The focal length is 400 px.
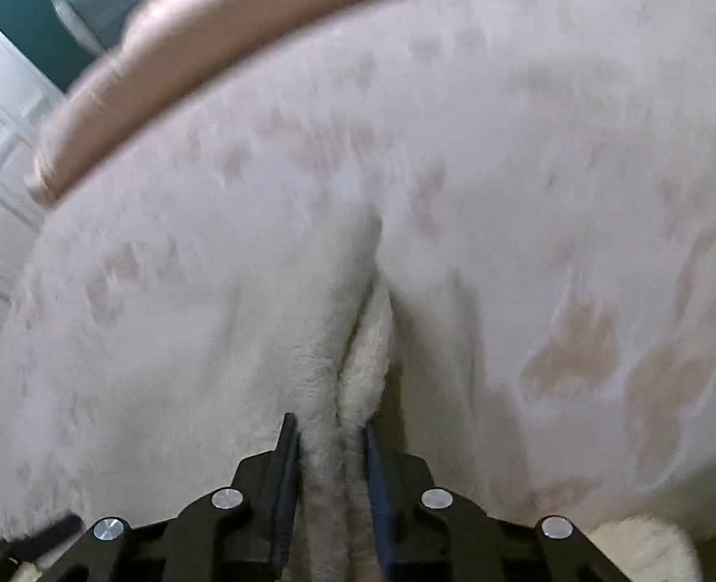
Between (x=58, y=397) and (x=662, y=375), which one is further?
(x=58, y=397)

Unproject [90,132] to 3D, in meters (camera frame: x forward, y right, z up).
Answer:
(0.763, -0.648, 0.410)

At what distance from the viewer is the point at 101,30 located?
1.26 m

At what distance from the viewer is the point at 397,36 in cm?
48.0

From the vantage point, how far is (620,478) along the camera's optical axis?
0.490 ft

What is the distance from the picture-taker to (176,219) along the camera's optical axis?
45.4cm

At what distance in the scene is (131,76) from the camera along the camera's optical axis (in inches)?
27.22

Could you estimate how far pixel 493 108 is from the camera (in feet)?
1.07

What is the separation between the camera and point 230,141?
503 mm

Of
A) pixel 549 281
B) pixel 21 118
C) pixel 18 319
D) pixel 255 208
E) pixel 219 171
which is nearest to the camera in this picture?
pixel 549 281

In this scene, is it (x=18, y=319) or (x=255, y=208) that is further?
(x=18, y=319)

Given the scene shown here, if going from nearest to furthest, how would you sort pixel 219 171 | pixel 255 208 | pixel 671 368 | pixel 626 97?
pixel 671 368 < pixel 626 97 < pixel 255 208 < pixel 219 171

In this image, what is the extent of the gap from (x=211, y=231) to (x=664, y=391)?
41.5 centimetres

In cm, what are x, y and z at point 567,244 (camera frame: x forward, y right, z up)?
(22.9, 13.4, 3.2)

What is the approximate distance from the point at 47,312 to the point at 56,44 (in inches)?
73.12

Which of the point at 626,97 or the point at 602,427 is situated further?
the point at 626,97

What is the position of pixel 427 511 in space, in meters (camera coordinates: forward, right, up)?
(0.072, 0.015, -0.045)

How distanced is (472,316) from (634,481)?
0.14 m

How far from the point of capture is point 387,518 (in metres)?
0.07

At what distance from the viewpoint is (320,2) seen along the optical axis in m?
0.66

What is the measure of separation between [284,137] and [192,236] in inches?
6.21

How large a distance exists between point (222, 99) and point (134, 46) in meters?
0.34

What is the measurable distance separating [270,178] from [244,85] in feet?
1.08
